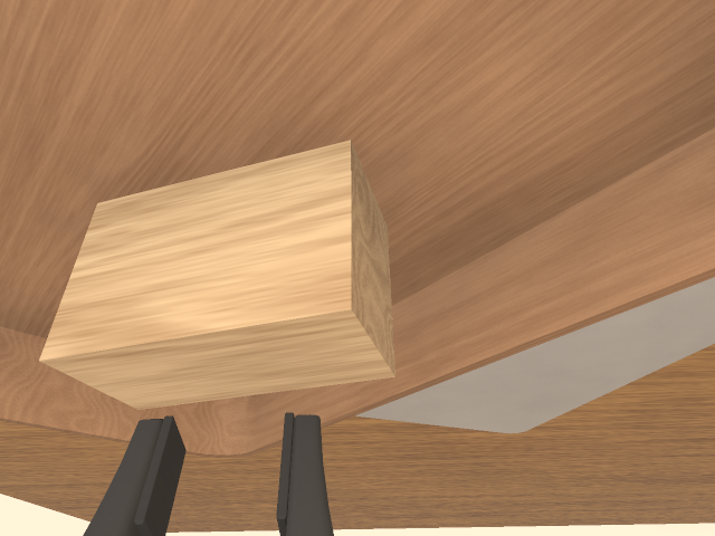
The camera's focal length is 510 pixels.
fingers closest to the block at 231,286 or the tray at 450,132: block
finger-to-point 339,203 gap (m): 0.056
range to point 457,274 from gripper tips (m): 0.097
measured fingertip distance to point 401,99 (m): 0.085
